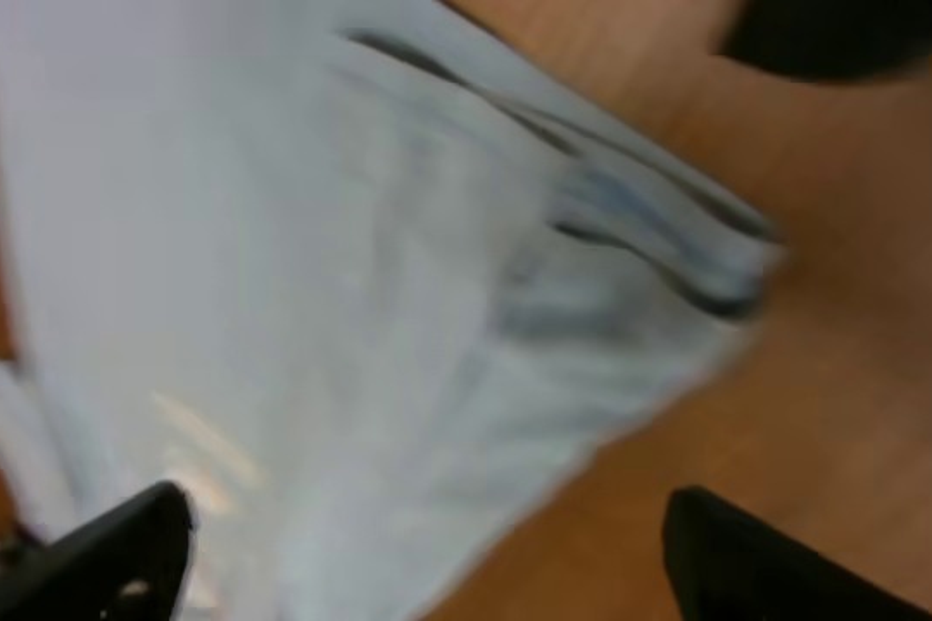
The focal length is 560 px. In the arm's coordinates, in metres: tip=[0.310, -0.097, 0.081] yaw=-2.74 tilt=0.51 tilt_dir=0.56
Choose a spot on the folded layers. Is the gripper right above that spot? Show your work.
Folded layers: pixel (397, 294)
Going straight down, the gripper lands at: (578, 293)
Gap right in the picture ~ -0.063 m
Gap up in the picture ~ -0.016 m
Picture right, in the arm's axes = (cos(yaw), sin(yaw)) = (cos(-2.74), sin(-2.74)) = (-0.920, -0.391)
Picture up, in the arm's axes = (-sin(yaw), cos(yaw)) = (0.391, -0.920)
Move = gap right * picture right + gap up * picture up = -0.063 * (-0.920, -0.391) + (-0.016) * (0.391, -0.920) = (0.052, 0.039) m
Goal = tip + move = (0.310, -0.097) + (0.052, 0.039) = (0.362, -0.058) m
Length of the move = sqrt(0.052**2 + 0.039**2) = 0.065 m
Lined up (within 0.02 m)? 0.065 >= 0.02, so no
